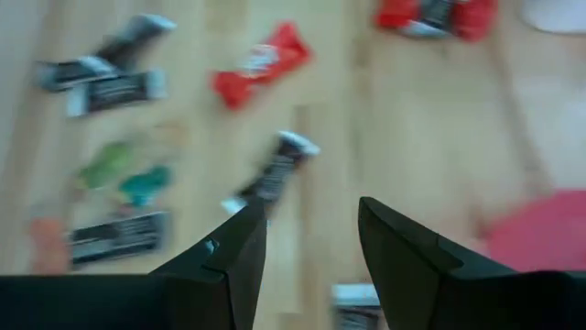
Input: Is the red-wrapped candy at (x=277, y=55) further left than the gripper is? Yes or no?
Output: Yes.
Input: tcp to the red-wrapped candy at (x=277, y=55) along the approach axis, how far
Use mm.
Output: 159 mm.
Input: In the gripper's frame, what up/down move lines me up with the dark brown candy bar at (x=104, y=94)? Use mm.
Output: Up by 21 mm.
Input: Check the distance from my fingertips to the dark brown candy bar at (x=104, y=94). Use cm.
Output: 23 cm.
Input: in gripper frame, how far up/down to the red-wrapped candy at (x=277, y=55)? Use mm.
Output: Up by 52 mm.
